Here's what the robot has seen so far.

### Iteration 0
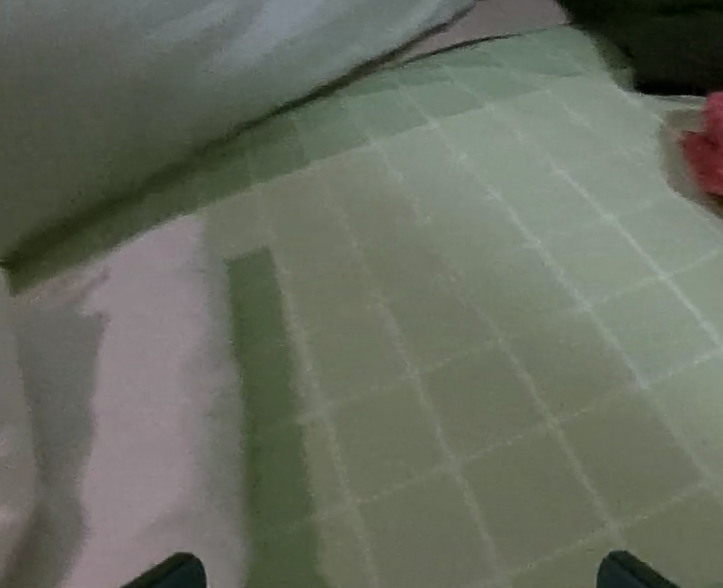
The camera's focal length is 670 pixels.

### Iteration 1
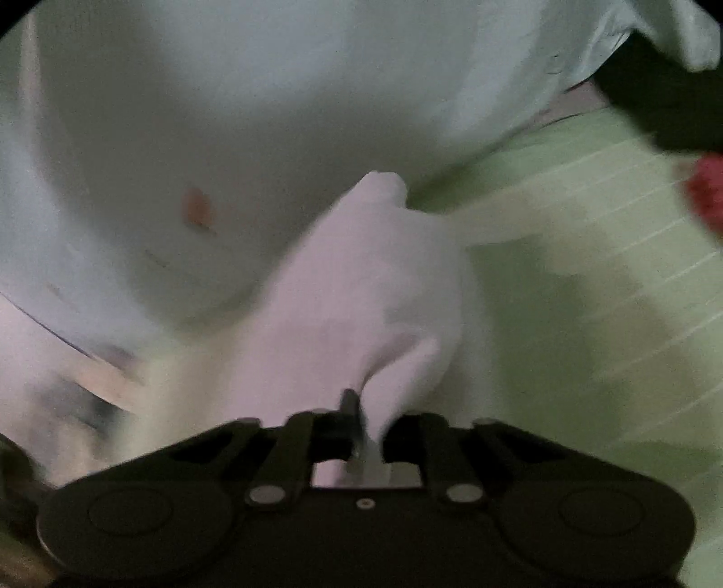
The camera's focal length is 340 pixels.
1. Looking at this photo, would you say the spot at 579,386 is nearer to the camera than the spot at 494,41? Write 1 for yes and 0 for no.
1
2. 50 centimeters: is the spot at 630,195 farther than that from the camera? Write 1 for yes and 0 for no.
0
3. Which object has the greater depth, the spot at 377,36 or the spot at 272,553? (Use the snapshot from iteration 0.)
The spot at 377,36
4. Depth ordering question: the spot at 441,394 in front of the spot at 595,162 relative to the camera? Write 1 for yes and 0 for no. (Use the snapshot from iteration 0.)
1
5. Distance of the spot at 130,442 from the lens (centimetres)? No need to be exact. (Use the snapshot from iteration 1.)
Around 46 centimeters
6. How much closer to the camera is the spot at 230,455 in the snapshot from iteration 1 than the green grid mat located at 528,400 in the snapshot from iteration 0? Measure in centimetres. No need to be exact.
15 centimeters
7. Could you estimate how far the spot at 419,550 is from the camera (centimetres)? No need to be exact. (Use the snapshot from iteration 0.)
Around 19 centimeters
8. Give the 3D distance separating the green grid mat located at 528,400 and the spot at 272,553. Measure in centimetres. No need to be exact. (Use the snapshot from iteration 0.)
Around 10 centimeters
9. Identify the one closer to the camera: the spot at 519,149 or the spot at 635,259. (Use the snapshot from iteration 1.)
The spot at 635,259
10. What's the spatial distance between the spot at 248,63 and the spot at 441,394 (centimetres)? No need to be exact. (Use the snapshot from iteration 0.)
Around 25 centimeters
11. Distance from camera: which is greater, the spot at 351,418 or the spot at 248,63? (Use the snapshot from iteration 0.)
The spot at 248,63
